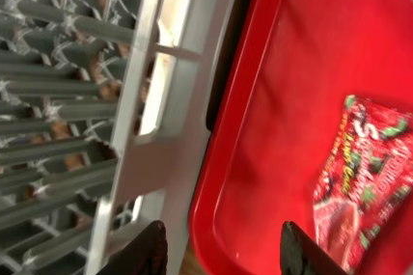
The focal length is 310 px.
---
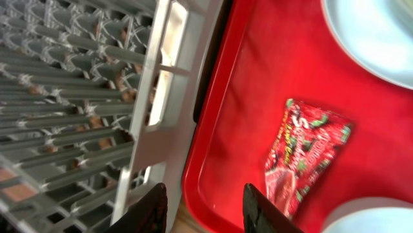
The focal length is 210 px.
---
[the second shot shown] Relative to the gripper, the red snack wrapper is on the right.
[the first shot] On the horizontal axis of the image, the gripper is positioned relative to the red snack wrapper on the left.
